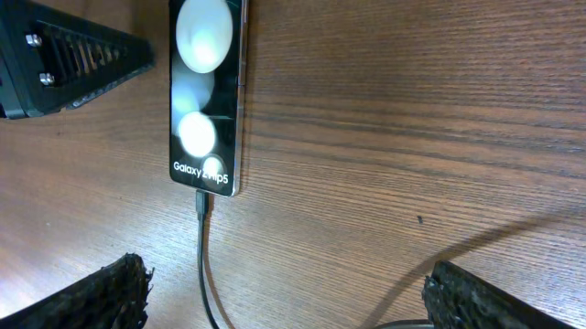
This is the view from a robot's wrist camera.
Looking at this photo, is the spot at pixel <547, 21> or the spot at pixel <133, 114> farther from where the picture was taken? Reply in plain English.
The spot at pixel <133, 114> is further.
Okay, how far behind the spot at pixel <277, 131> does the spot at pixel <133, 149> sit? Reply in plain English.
The spot at pixel <133, 149> is farther by 7.8 cm.
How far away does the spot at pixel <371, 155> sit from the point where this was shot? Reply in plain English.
It's about 17.7 cm away.
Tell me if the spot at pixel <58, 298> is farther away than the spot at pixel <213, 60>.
No.
